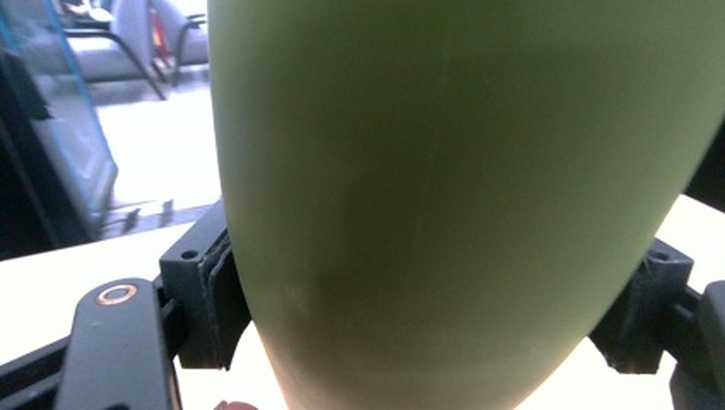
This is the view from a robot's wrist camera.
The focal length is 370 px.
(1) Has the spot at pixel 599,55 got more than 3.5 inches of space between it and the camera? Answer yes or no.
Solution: No.
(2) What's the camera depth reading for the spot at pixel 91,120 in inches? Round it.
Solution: 64 inches.
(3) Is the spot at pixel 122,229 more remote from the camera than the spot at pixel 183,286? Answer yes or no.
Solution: Yes.
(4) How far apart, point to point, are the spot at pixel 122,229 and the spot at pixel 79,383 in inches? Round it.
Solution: 70 inches.
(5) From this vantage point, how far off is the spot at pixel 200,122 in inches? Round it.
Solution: 99 inches.
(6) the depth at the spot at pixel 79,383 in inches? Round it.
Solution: 2 inches.
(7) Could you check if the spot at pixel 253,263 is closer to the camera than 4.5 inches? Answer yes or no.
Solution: Yes.
